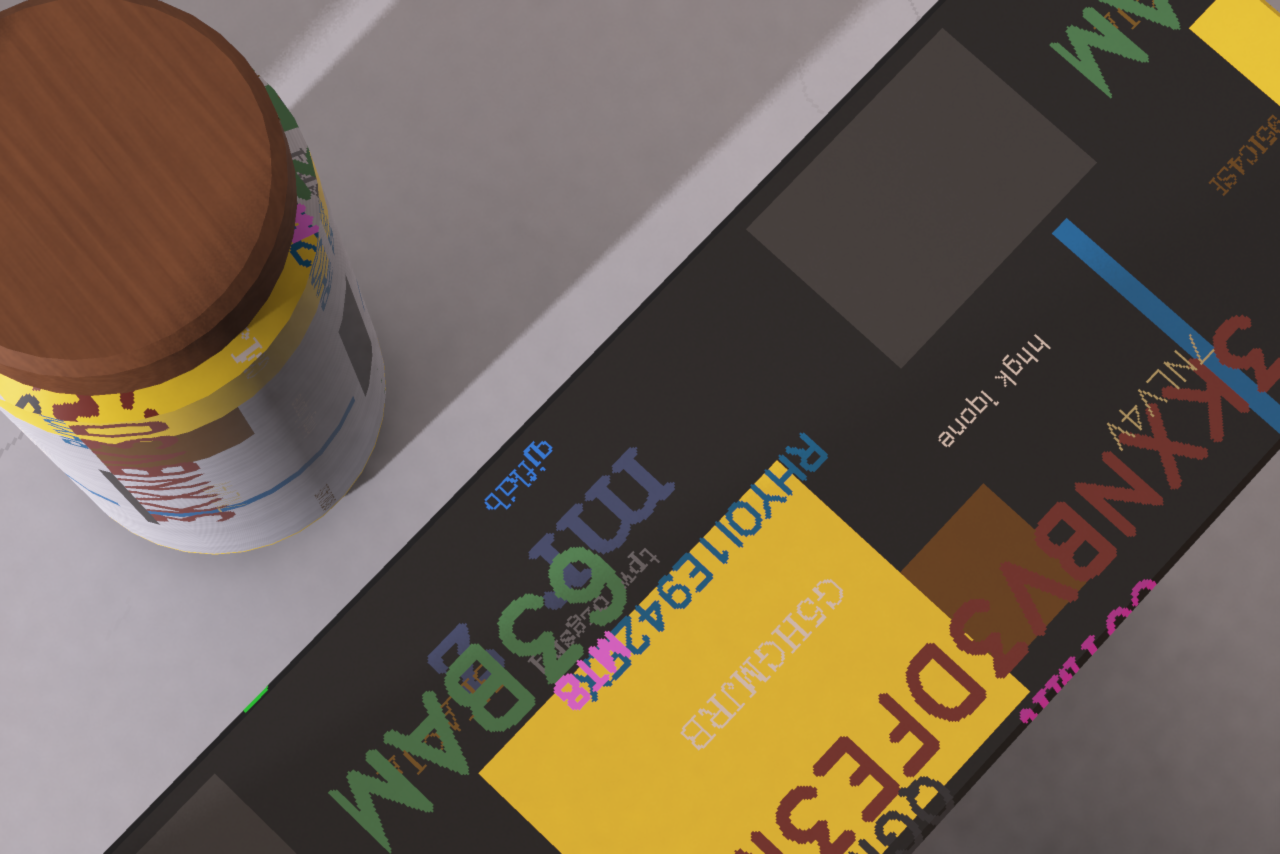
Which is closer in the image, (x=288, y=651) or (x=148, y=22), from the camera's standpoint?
(x=148, y=22)

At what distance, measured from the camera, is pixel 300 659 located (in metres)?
0.277

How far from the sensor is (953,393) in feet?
0.932

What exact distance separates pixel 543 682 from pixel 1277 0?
301mm

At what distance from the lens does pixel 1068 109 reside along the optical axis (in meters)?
0.291

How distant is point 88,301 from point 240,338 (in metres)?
0.025

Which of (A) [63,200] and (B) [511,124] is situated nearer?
(A) [63,200]

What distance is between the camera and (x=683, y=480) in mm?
282

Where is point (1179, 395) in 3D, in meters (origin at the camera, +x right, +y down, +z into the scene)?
(0.058, -0.003, 0.284)

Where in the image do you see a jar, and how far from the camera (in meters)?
[174,281], 0.367 meters

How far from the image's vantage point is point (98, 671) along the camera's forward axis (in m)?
0.491

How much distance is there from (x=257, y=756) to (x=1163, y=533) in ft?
0.324

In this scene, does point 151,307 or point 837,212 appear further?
point 151,307

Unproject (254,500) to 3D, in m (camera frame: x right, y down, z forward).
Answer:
(-0.066, 0.013, 0.453)

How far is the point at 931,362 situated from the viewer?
0.285 m

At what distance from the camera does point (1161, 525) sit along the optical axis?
281mm

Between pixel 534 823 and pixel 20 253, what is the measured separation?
5.41 inches

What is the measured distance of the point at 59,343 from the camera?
1.197ft
